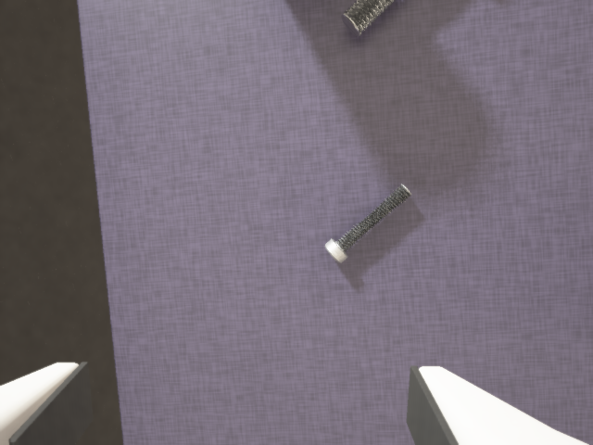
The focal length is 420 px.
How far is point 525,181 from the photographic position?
1.019 ft

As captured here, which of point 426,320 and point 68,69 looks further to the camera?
point 68,69

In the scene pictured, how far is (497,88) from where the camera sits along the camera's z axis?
30.8cm

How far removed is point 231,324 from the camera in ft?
1.126

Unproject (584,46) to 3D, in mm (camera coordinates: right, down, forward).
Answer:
(204, -125, 300)

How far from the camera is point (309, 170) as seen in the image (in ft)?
1.074

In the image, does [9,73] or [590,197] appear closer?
[590,197]

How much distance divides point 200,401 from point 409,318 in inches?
7.25

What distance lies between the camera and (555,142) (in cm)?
30.7

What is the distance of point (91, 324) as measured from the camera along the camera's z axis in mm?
871

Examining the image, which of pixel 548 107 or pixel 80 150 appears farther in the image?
pixel 80 150

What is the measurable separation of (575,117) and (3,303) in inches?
30.28

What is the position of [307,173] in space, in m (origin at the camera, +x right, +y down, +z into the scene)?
(0.008, -0.038, 0.328)

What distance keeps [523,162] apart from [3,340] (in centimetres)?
73.9

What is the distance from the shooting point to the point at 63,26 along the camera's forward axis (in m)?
0.847

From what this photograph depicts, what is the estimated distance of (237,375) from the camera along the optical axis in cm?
34.6

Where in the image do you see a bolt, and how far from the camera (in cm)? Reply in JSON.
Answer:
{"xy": [366, 224], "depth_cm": 31.2}

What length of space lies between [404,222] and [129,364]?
0.838 feet
